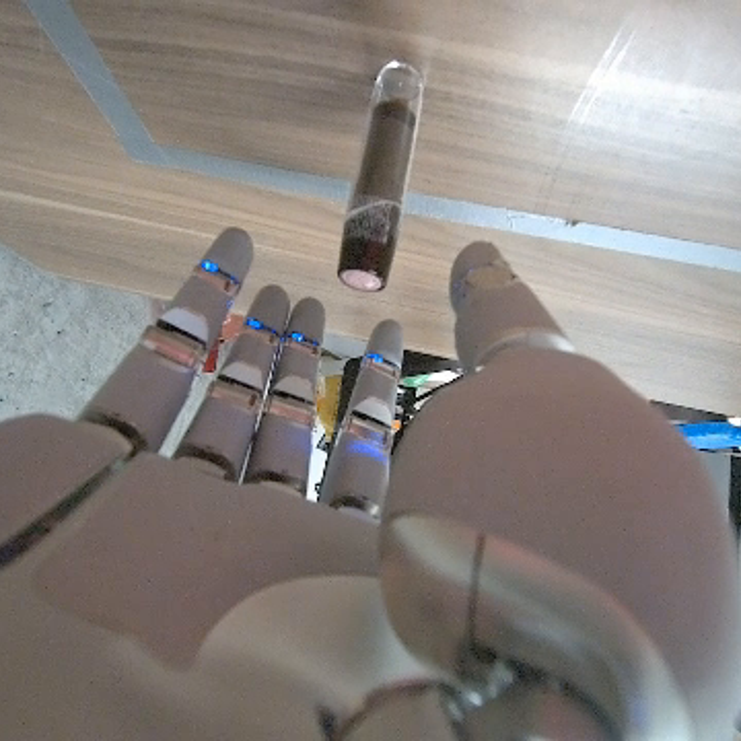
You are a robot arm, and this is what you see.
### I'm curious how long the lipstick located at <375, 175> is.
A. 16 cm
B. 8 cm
B

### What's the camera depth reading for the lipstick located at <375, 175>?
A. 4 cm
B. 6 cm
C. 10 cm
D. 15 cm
D

